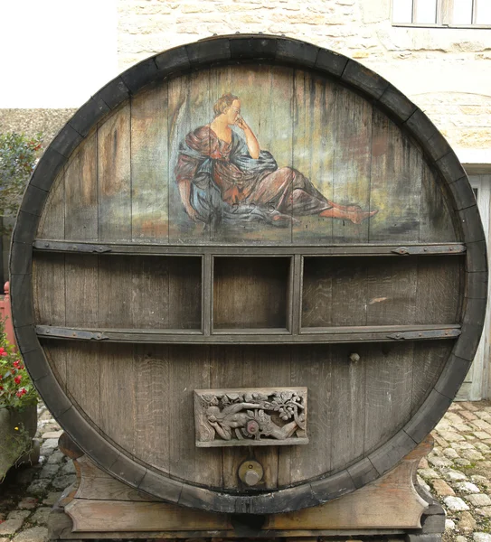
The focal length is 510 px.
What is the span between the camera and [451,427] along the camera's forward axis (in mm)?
4773

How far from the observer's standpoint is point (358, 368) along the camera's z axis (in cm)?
255

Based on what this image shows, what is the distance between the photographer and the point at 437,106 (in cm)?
495

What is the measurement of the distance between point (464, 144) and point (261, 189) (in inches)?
137

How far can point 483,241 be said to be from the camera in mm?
2424

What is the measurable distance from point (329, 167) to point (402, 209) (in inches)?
16.2

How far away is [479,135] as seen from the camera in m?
5.02

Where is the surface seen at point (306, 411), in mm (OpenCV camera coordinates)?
(292, 677, 2463)

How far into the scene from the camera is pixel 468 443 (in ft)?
14.4

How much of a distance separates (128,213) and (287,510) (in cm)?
160

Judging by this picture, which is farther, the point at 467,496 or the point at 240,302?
the point at 467,496

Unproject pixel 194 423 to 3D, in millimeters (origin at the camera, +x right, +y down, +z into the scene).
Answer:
(-246, 740, 2486)

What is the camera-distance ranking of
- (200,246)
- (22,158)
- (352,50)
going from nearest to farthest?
(200,246) → (352,50) → (22,158)

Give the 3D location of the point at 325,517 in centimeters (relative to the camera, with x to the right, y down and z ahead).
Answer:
(43, 133, 275)

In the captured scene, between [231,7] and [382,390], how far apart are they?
3.88 meters

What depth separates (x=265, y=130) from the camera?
2387 millimetres

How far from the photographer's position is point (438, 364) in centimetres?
257

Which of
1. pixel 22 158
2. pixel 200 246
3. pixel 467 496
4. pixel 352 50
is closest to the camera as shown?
pixel 200 246

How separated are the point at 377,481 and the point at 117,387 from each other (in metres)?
1.47

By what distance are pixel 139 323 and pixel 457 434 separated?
3.44m

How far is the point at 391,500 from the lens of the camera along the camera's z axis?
276 centimetres
